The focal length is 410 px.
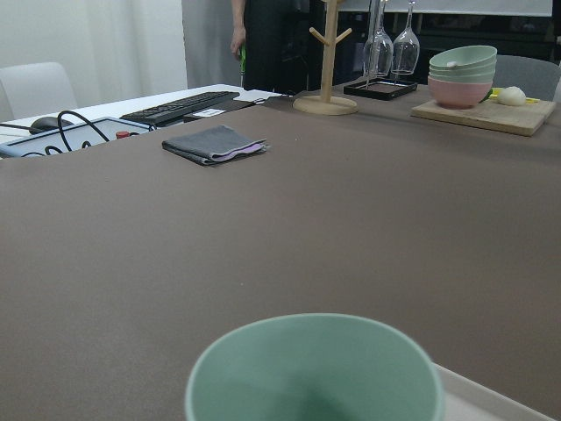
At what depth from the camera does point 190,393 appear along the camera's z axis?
0.15m

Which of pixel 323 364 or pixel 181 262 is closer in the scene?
pixel 323 364

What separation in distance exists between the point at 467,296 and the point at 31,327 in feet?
1.07

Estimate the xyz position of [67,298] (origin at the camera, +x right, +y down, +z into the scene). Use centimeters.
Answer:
(-16.3, 6.6, 31.2)

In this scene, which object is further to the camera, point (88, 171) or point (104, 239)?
point (88, 171)

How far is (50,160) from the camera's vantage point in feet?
1.90

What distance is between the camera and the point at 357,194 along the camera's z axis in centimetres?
50.2

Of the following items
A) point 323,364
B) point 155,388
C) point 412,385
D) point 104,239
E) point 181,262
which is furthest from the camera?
point 104,239

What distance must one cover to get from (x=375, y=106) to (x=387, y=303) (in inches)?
28.75

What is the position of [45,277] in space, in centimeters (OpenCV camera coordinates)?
(-19.4, 5.3, 33.5)

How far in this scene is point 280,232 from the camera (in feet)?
1.35

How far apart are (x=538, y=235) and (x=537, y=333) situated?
0.545ft

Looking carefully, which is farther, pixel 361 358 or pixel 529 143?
pixel 529 143

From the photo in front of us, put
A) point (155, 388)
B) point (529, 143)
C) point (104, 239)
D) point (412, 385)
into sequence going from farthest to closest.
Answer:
1. point (529, 143)
2. point (104, 239)
3. point (155, 388)
4. point (412, 385)

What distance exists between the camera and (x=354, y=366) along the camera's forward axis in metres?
0.18

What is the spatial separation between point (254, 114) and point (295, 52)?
390mm

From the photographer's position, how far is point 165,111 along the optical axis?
1.17 metres

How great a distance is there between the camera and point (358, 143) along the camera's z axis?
2.276ft

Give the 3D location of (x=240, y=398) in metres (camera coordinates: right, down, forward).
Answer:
(-0.017, 0.079, 0.174)

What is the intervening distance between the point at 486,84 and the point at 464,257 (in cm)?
61.8

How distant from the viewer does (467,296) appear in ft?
1.07

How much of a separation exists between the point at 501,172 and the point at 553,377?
394 millimetres

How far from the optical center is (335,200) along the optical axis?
1.590 ft
